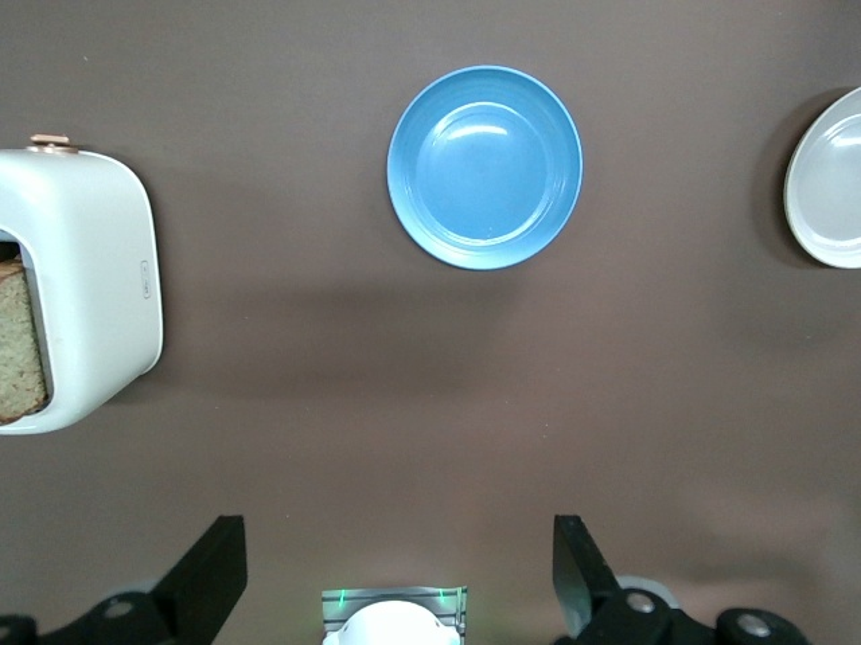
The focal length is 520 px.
How much left-right adjustment before the fingers are lined up with the bread slice seen at (x=22, y=376)?
Approximately 11.9 in left.
Vertical misalignment, gripper frame, to the bread slice seen at (x=22, y=376): how much and which way?
The bread slice seen at (x=22, y=376) is 0.2 in up.
If the gripper moves 4 in in the direction it points, is it still short of the bread slice seen at (x=22, y=376), or not?
yes
